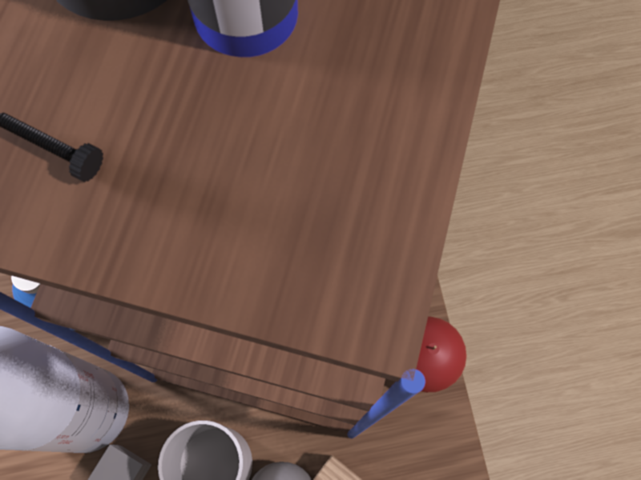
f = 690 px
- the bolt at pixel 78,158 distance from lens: 25.7 centimeters
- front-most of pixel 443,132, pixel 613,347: pixel 443,132
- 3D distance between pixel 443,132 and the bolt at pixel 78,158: 14.2 centimeters
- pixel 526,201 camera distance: 158.3 centimeters
